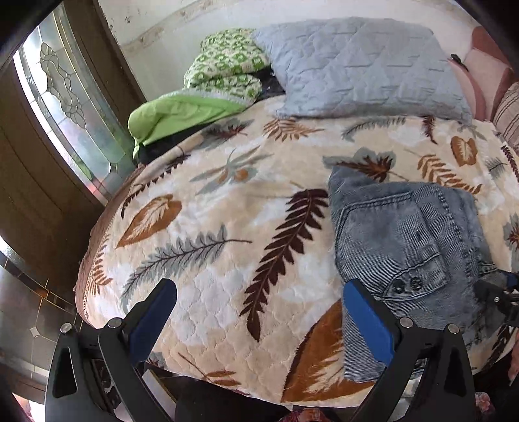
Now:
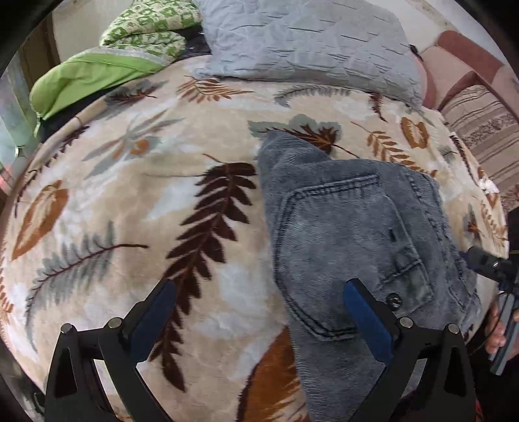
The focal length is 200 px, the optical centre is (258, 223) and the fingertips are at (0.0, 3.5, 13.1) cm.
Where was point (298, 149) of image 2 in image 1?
[354, 177]
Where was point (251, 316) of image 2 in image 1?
[317, 289]
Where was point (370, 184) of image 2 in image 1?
[404, 199]
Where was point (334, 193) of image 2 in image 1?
[376, 206]
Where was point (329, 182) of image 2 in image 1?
[373, 199]
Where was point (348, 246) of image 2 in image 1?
[385, 242]
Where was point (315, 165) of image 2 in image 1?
[364, 187]
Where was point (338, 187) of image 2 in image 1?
[380, 202]
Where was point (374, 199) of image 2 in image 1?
[406, 210]
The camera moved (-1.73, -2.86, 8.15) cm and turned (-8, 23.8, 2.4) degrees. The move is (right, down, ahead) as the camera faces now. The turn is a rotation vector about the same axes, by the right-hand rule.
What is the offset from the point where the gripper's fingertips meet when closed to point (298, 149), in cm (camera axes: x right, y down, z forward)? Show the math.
Same point in image 1: (354, 177)
Lens distortion: too large to triangulate
Estimated depth ≈ 15.4 cm
Right of the camera ≈ 3.3 cm
Down from the camera ≈ -6.1 cm
From the fingertips = (right, down, depth) - fingertips = (3.3, -6.1, 15.4) - (0.0, 3.5, 13.1) = (3.3, -9.6, 2.3) cm
Between the fingers? no
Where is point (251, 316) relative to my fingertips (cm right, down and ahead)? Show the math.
Same point in image 1: (317, 289)
Lens distortion: small
Corrected for the turn = (317, 289) rotated by (8, -23.8, -2.4) degrees = (233, 257)
Parallax in y = 257 - 316 = -59 px
Pixels from centre = 257 - 223 = 34 px
Depth = (focal length × move down - pixels from centre × move ahead) / parallax = (200 × (-2.86) - 34 × 8.15) / (-59) = (-572 - 277.1) / (-59) = -849.1 / (-59) = 14.4 cm
Right of the camera ≈ -0.5 cm
Down from the camera ≈ 7.3 cm
From the fingertips = (right, down, depth) - fingertips = (-0.5, 7.3, 14.4) - (0.0, 3.5, 13.1) = (-0.5, 3.8, 1.3) cm
Between the fingers? no
